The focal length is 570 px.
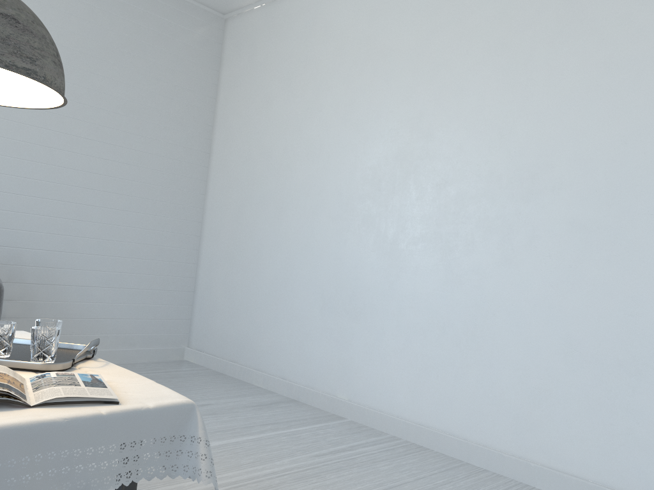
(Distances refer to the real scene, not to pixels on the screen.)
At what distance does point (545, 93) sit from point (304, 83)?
7.47ft

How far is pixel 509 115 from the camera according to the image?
12.0ft

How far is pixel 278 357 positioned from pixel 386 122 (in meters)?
2.21

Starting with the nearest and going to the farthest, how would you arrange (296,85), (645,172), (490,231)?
(645,172), (490,231), (296,85)

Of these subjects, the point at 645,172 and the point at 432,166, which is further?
the point at 432,166

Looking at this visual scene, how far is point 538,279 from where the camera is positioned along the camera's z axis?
3.42m

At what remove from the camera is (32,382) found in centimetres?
163

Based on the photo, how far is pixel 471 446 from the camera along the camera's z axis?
360 cm

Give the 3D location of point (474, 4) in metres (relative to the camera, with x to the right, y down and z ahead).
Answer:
(1.02, -1.73, 3.91)

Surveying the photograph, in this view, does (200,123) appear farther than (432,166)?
Yes

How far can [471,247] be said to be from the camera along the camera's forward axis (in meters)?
3.76

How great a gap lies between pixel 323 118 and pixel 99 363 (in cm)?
331

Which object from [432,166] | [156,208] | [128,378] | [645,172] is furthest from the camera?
[156,208]

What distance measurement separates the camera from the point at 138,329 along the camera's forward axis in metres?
5.59

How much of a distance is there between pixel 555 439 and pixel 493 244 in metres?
1.22

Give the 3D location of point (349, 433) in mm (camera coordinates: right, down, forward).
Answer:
(158, 1247, 3957)

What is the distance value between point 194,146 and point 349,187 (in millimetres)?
2126

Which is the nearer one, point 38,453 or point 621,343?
point 38,453

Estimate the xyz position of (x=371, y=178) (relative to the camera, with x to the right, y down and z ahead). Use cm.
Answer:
(35, -60, 442)

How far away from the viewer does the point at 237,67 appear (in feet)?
19.1

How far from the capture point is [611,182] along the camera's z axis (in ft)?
10.4

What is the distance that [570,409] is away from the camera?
10.6 feet

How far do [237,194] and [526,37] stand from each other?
10.0 feet
